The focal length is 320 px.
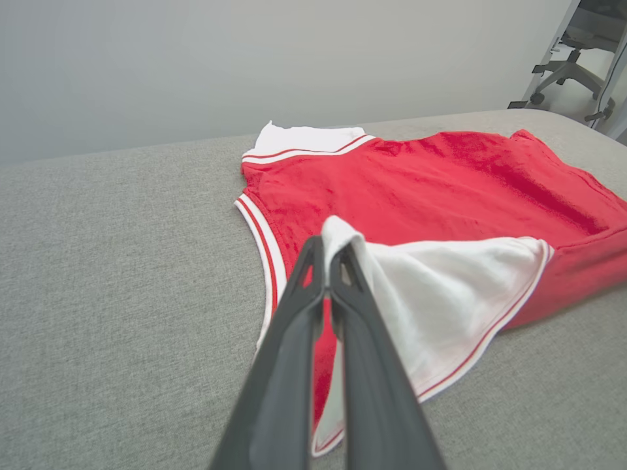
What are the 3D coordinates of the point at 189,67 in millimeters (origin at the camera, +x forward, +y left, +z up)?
(483, 193, 262)

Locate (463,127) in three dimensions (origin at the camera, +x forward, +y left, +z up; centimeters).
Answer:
(46.8, -22.5, 16.1)

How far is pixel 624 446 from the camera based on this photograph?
0.585ft

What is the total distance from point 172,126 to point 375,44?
38.2 cm

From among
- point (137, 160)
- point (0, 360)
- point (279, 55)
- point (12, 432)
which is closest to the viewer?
point (12, 432)

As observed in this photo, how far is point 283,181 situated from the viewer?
303 millimetres

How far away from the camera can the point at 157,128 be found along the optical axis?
1.740 feet

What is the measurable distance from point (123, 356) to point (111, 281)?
2.23 inches

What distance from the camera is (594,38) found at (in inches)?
48.64

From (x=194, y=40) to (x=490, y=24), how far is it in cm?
54.9

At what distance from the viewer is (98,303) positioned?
0.198m

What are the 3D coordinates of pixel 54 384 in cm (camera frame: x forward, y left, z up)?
(16.4, 13.6, -7.9)

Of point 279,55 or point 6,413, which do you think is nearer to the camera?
point 6,413

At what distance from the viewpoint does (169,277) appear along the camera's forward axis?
21.8 cm

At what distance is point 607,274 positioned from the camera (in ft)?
0.811

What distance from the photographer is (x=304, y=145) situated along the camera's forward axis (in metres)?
0.357

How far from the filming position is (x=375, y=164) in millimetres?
341

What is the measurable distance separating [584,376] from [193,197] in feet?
1.057

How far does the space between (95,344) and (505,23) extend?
2.671 feet

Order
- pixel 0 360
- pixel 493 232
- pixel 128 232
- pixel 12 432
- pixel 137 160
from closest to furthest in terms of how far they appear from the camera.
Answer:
1. pixel 12 432
2. pixel 0 360
3. pixel 128 232
4. pixel 493 232
5. pixel 137 160

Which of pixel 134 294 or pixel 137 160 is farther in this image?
pixel 137 160

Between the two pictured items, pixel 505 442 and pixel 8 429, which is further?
pixel 505 442

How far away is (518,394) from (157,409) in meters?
0.208
